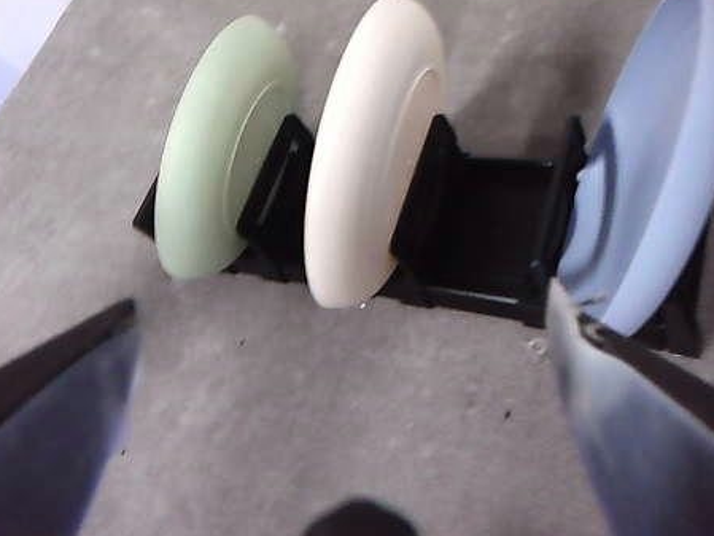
the green plate at 218,174 lateral side relative to the gripper = left
fingertip-to-rack at 490,221 distance (millimetres) = 374
the green plate at 218,174 distance to camera (millimetres) = 461
